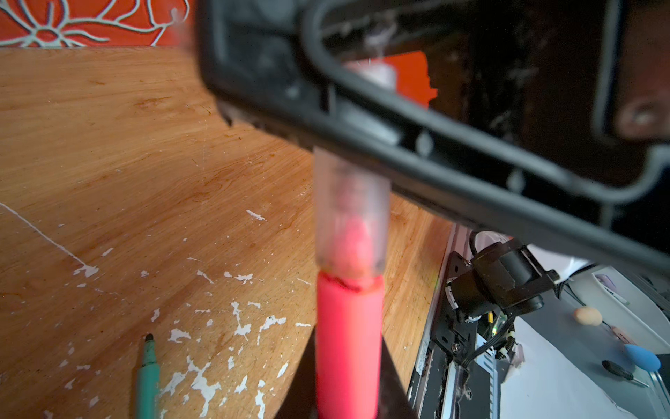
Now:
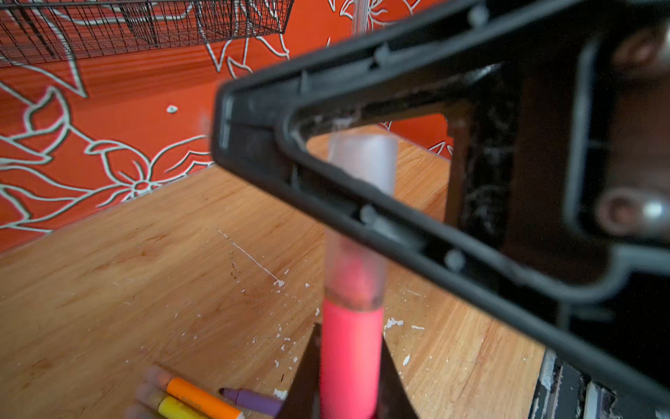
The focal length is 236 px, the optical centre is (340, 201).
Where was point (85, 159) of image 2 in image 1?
out of view
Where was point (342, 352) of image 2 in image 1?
moved
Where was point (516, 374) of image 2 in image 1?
[396, 365]
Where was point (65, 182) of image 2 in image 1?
out of view
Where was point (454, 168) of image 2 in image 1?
moved
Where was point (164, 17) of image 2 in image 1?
out of view
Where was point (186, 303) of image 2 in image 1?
out of view
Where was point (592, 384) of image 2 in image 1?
[452, 364]
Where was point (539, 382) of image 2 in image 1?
[415, 370]
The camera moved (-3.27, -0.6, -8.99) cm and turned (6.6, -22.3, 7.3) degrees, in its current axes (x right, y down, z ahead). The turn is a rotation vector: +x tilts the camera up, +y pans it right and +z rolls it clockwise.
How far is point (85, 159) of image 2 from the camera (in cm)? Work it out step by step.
Same point in image 1: out of view, so can't triangulate
Depth ≈ 44.0 cm
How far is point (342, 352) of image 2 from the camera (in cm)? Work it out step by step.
Same point in image 1: it moved, so can't triangulate
Depth ≈ 6.0 cm
